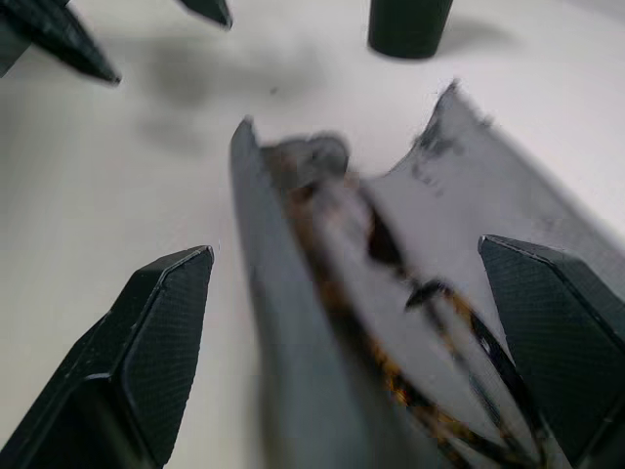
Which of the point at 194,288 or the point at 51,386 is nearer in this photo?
the point at 51,386

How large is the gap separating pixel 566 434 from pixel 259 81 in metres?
0.25

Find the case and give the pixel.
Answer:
(292, 322)

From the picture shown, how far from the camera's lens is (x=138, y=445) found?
0.204 feet

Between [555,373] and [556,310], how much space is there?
1.2 centimetres

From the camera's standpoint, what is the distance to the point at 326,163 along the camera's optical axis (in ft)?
0.59

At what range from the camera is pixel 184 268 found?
0.08m

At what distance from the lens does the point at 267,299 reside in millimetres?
113

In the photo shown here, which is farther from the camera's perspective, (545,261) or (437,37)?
(437,37)

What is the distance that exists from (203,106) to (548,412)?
229 mm

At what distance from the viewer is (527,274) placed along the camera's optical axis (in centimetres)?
8.1

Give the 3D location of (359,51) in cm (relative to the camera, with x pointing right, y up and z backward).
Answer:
(4.2, 15.2, -31.7)

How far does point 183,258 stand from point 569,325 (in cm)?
7.6

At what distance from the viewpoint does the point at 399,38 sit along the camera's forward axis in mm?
302

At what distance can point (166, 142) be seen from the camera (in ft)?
0.69

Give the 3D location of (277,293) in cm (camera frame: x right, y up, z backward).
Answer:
(-0.9, -1.7, -11.2)

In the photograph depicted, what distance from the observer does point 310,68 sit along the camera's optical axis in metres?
0.28

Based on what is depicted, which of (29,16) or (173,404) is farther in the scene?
(29,16)
